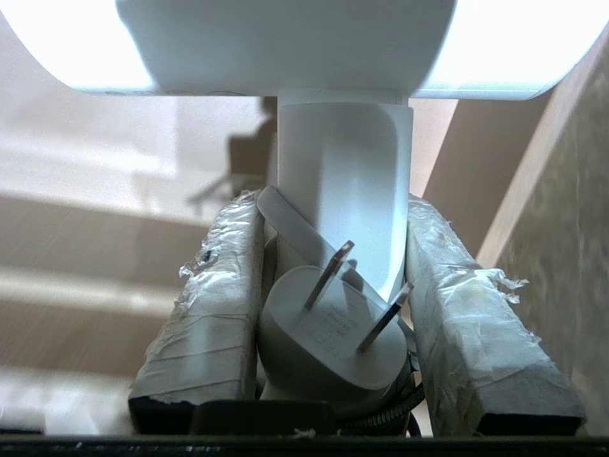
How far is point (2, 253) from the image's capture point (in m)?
0.313

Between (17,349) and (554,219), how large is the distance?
42.8cm

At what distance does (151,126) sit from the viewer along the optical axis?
335 mm

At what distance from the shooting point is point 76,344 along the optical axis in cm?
27.0

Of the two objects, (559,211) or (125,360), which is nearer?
(125,360)

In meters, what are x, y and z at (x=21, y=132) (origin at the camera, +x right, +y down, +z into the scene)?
(-0.230, -0.078, 0.326)

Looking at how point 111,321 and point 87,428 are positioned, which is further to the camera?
point 111,321

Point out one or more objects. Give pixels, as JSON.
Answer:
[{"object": "plug", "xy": [327, 336]}]

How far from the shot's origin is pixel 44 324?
27.7 cm

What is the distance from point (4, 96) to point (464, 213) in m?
0.368

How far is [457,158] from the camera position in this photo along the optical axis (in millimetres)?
334

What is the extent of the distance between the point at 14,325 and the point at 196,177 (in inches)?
6.87

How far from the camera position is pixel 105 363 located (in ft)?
0.870

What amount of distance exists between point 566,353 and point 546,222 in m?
0.114

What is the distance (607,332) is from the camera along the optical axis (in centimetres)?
29.9

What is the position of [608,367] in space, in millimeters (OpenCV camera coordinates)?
(221, 101, 295)

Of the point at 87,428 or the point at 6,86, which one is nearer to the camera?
the point at 87,428

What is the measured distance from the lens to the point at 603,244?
31.2 cm
